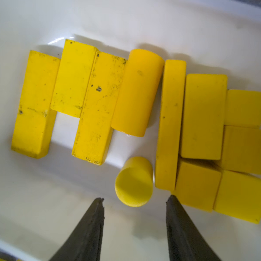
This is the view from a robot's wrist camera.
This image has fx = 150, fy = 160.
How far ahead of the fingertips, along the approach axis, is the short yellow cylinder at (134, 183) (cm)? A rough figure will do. 2 cm
